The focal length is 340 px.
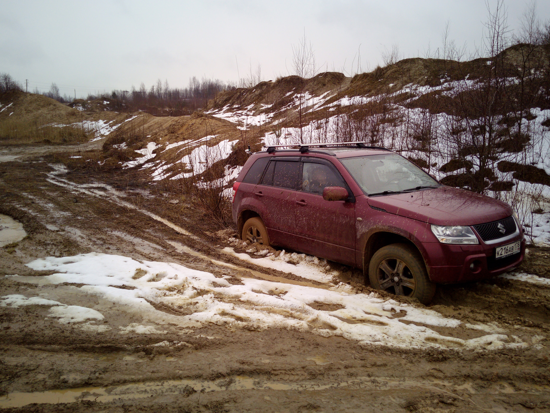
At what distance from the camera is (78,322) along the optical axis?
354 cm

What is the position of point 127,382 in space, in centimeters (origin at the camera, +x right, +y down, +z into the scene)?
(-114, 136, 265)

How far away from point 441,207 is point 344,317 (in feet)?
5.60

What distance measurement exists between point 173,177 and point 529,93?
1255 cm

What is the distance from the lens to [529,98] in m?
9.55

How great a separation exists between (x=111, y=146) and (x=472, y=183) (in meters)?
21.3

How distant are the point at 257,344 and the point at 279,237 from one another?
252 cm

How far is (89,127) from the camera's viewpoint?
139ft

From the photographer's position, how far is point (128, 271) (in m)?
4.96

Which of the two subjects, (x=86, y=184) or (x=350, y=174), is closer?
(x=350, y=174)

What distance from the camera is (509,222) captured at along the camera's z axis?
400cm

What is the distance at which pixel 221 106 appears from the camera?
4916 centimetres

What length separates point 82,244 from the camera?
6.35 m

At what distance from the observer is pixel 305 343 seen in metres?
3.21

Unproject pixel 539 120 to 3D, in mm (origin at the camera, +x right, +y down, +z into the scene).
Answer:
(8602, -2783, 11117)

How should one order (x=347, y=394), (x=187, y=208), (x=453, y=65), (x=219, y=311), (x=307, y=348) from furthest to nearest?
1. (x=453, y=65)
2. (x=187, y=208)
3. (x=219, y=311)
4. (x=307, y=348)
5. (x=347, y=394)

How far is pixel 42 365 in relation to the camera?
283 cm

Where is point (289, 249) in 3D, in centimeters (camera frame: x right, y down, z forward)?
(24, 72, 577)

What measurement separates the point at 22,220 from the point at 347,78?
3502 centimetres

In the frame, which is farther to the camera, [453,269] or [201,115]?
[201,115]

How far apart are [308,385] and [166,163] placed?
52.1ft

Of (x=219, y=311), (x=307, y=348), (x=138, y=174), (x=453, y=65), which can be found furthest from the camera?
(x=138, y=174)

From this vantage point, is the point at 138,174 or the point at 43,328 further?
the point at 138,174
